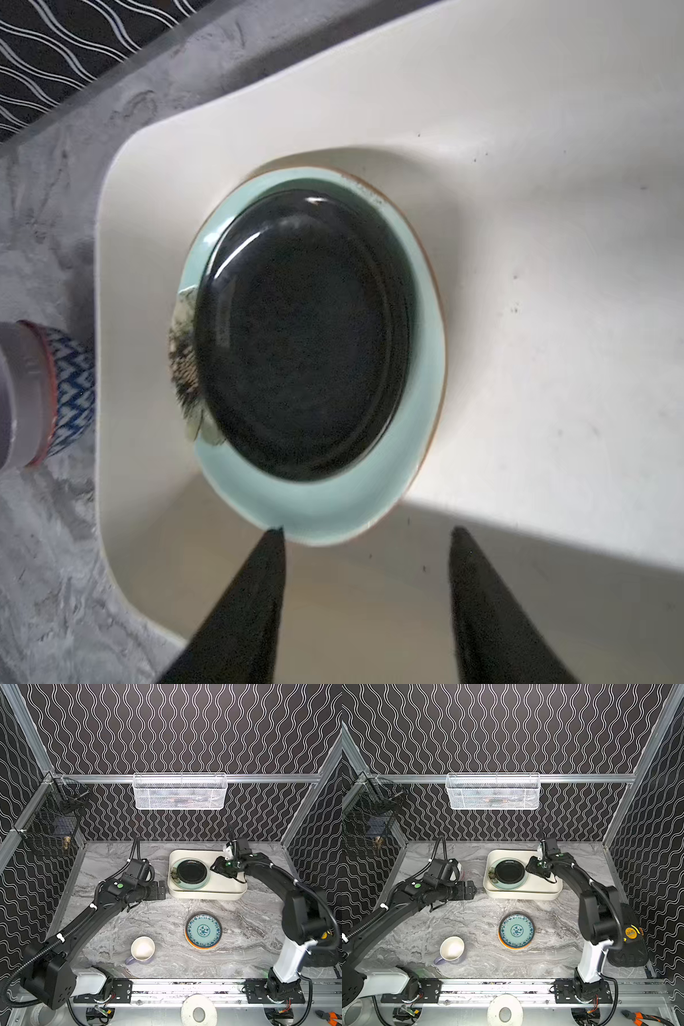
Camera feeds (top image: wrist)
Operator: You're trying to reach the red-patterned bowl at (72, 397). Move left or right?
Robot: left
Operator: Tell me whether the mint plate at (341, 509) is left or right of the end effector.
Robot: left
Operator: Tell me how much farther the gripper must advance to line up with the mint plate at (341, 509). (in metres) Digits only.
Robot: 0.082
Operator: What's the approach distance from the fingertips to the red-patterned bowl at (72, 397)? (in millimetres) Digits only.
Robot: 201
